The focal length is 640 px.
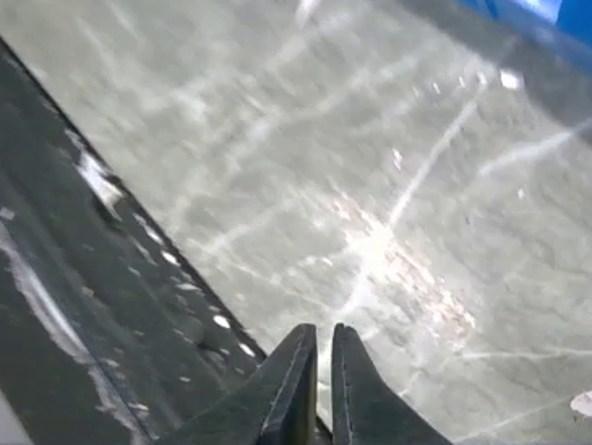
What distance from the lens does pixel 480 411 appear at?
0.659 feet

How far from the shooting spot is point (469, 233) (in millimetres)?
210

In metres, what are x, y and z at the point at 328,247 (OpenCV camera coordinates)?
(0.012, 0.009, 0.237)

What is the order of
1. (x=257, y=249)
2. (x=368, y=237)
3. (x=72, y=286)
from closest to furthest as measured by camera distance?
(x=368, y=237)
(x=257, y=249)
(x=72, y=286)

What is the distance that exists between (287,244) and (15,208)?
0.517ft

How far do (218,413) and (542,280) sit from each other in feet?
0.450

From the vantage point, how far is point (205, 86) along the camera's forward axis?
0.275 meters

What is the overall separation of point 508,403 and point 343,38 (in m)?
0.144

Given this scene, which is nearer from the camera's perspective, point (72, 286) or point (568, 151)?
point (568, 151)

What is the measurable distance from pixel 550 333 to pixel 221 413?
135 millimetres

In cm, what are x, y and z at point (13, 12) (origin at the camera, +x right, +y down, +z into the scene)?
(-14.6, -10.9, 34.8)

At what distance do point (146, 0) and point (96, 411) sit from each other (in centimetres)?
18.4

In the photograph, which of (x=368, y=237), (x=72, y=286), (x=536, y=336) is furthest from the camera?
(x=72, y=286)

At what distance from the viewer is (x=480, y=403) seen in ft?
0.659

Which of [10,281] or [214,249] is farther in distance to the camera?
[10,281]

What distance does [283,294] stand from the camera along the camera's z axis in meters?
0.245

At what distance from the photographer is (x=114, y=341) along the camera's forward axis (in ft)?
0.931

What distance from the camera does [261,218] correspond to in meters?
0.253

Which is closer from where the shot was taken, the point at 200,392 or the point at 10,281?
the point at 200,392

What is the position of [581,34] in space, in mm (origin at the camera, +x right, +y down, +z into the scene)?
(66, -43, 145)

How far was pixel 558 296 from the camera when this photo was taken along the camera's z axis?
0.192 m

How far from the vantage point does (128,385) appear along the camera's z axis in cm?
27.6

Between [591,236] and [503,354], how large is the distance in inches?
1.82
